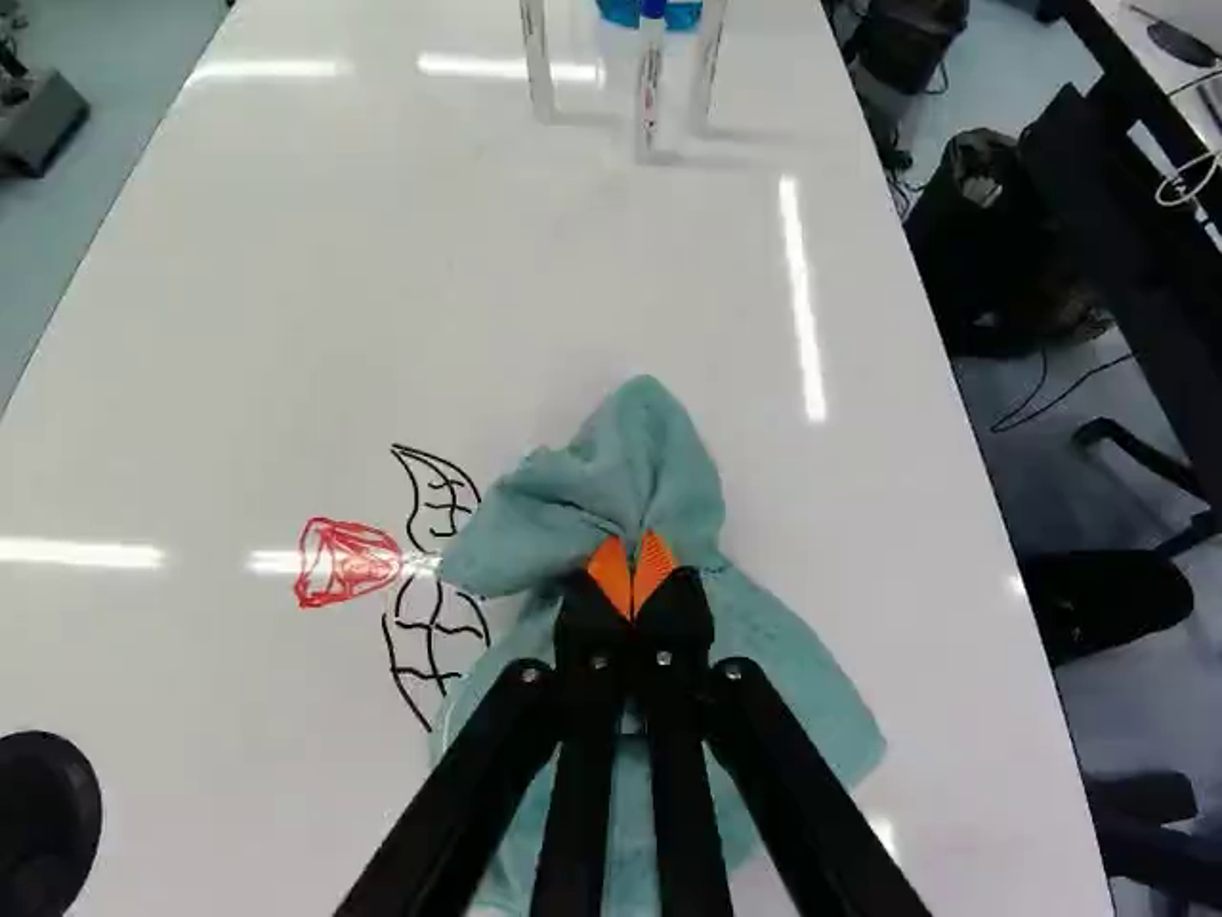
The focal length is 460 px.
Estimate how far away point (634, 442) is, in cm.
20.5
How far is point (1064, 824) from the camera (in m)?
0.21
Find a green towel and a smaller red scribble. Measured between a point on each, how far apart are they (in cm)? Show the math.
Green towel: at (638, 472), depth ≈ 19.9 cm
Smaller red scribble: at (350, 558), depth ≈ 24.0 cm
Difference in the image plane ≈ 15.8 cm
Depth difference = 24.0 - 19.9 = 4.1 cm
Distance = sqrt(difference in the image plane^2 + depth difference^2) = sqrt(15.8^2 + 4.1^2) = 16.3 cm
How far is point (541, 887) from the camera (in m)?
0.08
